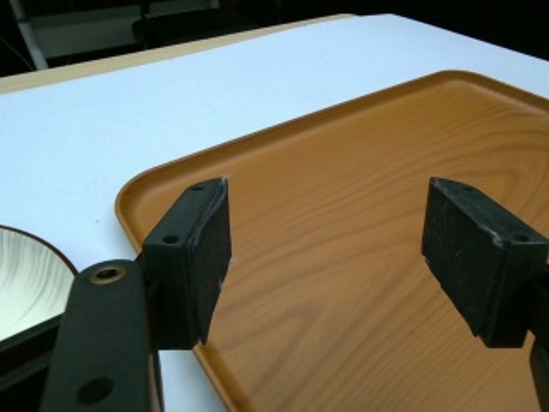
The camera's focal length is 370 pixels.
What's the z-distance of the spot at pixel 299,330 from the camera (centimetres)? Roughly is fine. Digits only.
17
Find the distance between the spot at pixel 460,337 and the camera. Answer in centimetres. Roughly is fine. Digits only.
17
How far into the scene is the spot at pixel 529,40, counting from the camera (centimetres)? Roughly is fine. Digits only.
54
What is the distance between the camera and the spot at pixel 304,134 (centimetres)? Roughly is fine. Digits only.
31
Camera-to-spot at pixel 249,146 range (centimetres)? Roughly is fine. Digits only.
29
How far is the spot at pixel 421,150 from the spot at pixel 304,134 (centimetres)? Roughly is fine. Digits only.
9
